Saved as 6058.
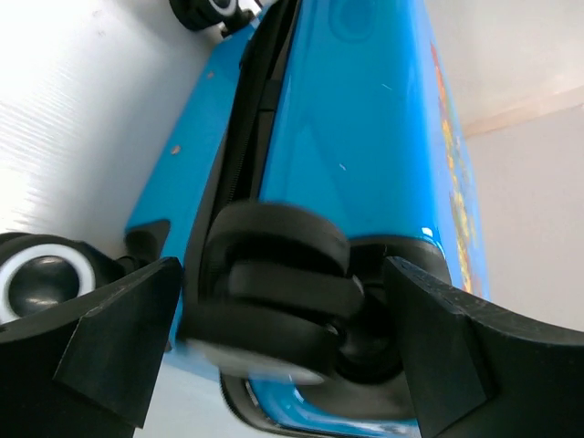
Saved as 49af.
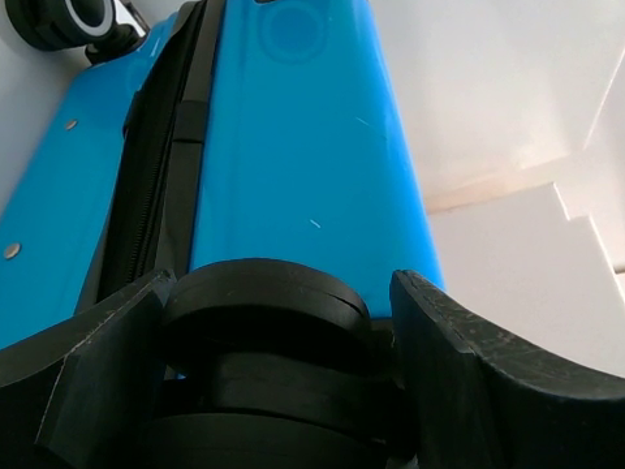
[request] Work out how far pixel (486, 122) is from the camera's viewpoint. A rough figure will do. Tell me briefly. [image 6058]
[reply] 870 millimetres.
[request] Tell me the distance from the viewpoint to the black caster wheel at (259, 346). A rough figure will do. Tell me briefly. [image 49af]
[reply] Approximately 110 millimetres.
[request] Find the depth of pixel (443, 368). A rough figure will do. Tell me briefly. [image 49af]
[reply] Around 94 millimetres.
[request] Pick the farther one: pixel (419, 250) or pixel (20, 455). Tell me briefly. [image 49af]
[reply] The farther one is pixel (419, 250).
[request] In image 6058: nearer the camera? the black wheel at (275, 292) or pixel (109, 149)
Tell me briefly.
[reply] The black wheel at (275, 292) is closest.
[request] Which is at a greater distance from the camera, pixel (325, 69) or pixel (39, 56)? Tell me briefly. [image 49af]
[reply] pixel (39, 56)
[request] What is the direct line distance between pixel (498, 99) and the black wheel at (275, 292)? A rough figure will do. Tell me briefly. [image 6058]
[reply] roughly 875 millimetres
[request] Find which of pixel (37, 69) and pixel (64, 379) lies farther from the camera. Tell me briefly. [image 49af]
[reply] It's pixel (37, 69).
